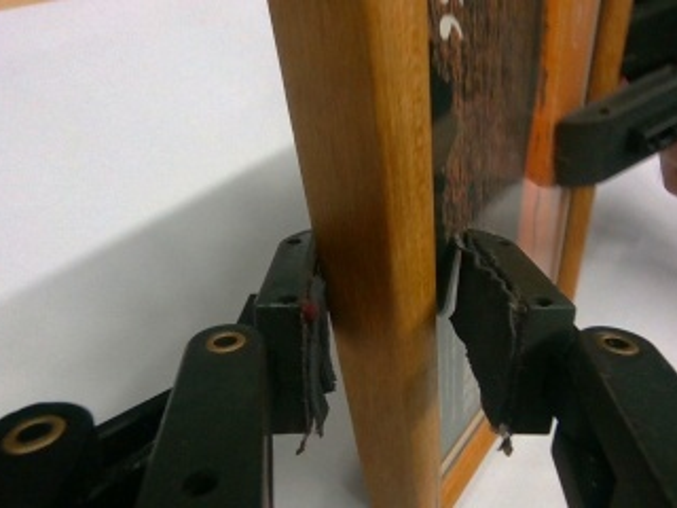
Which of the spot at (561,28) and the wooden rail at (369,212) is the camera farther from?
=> The spot at (561,28)
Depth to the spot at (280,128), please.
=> 25.6 cm
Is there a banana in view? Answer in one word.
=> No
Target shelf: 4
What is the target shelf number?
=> Shelf 4
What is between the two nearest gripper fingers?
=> The edge of a wooden frame.
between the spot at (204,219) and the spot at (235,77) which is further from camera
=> The spot at (235,77)
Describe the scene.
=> Black gripper fingers with worn, torn pads are positioned on either side of an upright wooden frame. The frame has a dark panel with a white marking, and another black gripper part is visible at the right. The background is a plain white surface with a soft shadow.
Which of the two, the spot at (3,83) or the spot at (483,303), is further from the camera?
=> The spot at (3,83)
